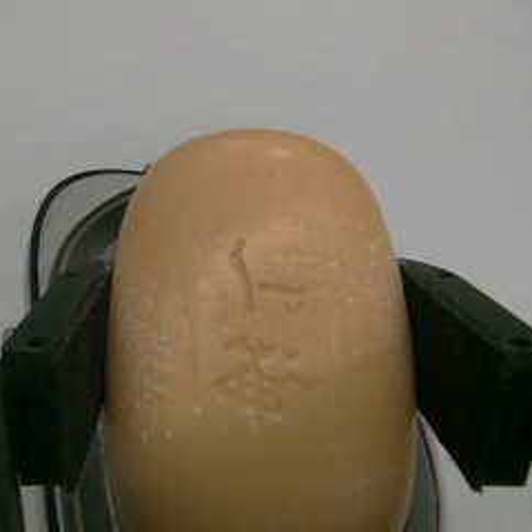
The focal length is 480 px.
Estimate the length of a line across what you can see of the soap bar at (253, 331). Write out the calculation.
Actual span: about 5.2 cm
Opposite edges: (109, 331), (408, 331)
Span in pixels = 408 - 109 = 299 px
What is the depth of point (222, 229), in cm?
8.2
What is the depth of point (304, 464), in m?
0.070
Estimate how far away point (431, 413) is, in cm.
8.3
